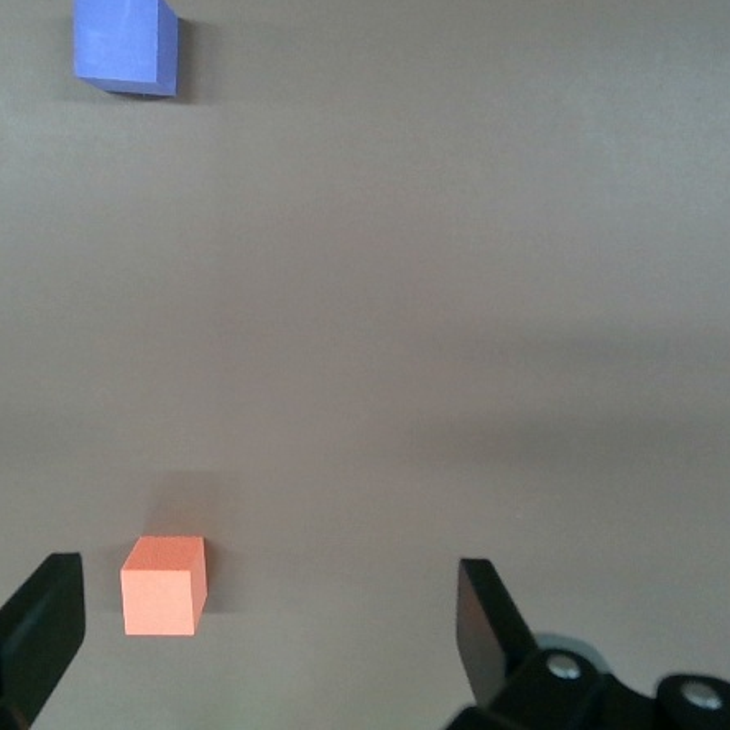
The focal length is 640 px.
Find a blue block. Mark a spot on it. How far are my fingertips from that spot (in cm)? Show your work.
Where the fingertips would meet: pixel (276, 569), depth ≈ 16.4 cm
Blue block: pixel (125, 30), depth ≈ 44.6 cm
Ahead = object depth - fingertip depth = 44.6 - 16.4 = 28.2 cm
Right of the fingertips ≈ -12.5 cm
Down from the fingertips ≈ -27.7 cm
Straight-line distance = √(ahead² + right² + down²) = √(28.2² + (-12.5)² + (-27.7)²) = 41.5 cm
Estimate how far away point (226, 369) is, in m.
0.56
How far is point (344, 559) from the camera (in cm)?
59.9
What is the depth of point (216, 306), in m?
0.55
